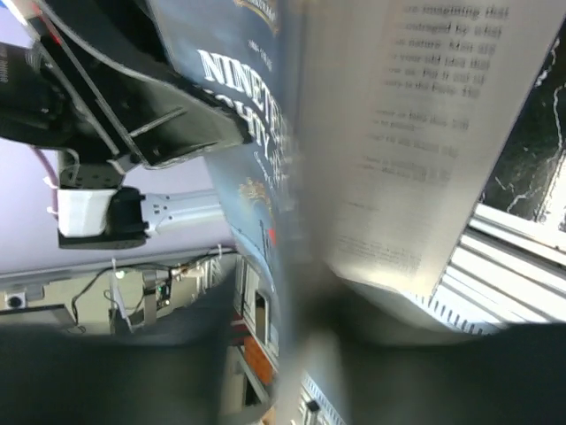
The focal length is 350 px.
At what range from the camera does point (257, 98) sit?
13.7cm

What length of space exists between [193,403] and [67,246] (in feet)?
1.572

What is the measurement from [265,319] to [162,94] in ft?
2.952

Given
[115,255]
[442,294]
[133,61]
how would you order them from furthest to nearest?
[115,255], [442,294], [133,61]

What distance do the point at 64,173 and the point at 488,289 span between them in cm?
46.9

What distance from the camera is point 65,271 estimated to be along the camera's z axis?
80.2 cm

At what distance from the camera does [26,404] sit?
3.5cm

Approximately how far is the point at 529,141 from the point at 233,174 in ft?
1.102

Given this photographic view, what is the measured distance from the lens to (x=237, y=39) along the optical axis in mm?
127

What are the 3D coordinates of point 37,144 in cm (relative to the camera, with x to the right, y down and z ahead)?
(-19.4, -5.6, 26.7)

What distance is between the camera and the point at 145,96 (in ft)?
0.571

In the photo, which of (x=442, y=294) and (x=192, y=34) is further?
(x=442, y=294)

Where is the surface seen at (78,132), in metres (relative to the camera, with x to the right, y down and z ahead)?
(-0.170, -0.068, 0.280)

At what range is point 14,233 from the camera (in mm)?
736

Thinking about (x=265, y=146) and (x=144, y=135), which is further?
(x=144, y=135)

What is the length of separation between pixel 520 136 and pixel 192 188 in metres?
0.699

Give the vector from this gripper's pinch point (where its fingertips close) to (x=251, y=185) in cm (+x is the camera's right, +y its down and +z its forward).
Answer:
(-1.7, -3.5, 3.3)

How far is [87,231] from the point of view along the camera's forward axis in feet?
1.501

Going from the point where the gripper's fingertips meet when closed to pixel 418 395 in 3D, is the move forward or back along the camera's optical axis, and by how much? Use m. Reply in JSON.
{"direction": "back", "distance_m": 0.091}

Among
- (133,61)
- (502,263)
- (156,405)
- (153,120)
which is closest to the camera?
(156,405)

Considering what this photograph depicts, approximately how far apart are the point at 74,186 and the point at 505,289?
0.469m

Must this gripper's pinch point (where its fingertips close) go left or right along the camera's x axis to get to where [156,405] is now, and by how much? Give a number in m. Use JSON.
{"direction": "left", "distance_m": 0.022}

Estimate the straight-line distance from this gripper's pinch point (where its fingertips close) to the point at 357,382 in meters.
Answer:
0.063

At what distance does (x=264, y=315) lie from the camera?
3.245 feet

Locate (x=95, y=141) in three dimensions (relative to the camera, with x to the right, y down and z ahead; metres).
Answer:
(-0.163, -0.064, 0.293)

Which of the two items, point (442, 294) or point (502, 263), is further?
point (442, 294)

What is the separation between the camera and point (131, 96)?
0.597ft
